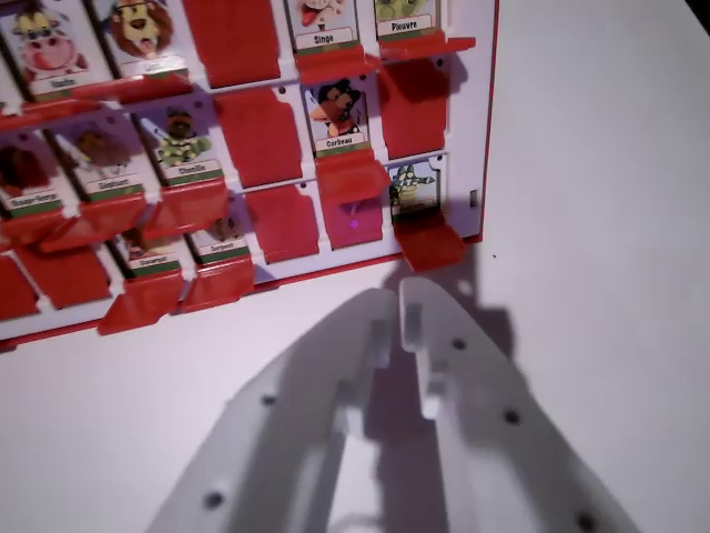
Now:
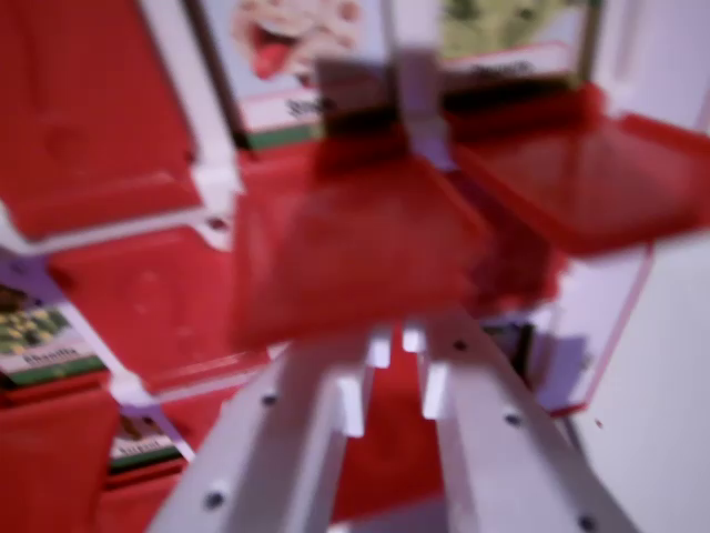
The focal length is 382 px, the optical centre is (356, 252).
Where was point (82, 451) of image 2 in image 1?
[216, 198]
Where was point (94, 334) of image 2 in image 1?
[224, 143]
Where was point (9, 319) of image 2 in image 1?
[178, 143]
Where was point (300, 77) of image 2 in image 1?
[320, 26]
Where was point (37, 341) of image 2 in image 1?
[187, 158]
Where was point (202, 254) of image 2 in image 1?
[274, 104]
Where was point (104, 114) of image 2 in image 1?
[249, 33]
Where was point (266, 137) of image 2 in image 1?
[305, 52]
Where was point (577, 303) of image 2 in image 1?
[457, 155]
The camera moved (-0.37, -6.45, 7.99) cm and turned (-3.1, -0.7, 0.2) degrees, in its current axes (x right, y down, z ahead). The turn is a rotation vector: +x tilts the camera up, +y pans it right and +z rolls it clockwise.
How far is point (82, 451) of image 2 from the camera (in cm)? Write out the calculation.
Match in image 1: (216, 198)
Lens distortion: small
Corrected for the turn = (216, 198) rotated by (3.1, 0.7, -0.2) degrees = (220, 178)
Parallax in y = 178 - 451 = -273 px
Pixels from centre = 178 - 252 = -74 px
Depth = (focal length * move down - pixels from centre * move ahead) / parallax = (382 * (-6.45) - (-74) * 7.99) / (-273) = (-2463.9 - (-591.26)) / (-273) = -1872.64 / (-273) = 6.9 cm
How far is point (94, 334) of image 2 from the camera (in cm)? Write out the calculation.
Match in image 1: (224, 143)
Lens distortion: small
Corrected for the turn = (224, 143) rotated by (3.1, 0.7, -0.2) degrees = (227, 121)
Parallax in y = 121 - 334 = -213 px
Pixels from centre = 121 - 252 = -131 px
Depth = (focal length * move down - pixels from centre * move ahead) / parallax = (382 * (-6.45) - (-131) * 7.99) / (-213) = (-2463.9 - (-1046.69)) / (-213) = -1417.21 / (-213) = 6.7 cm
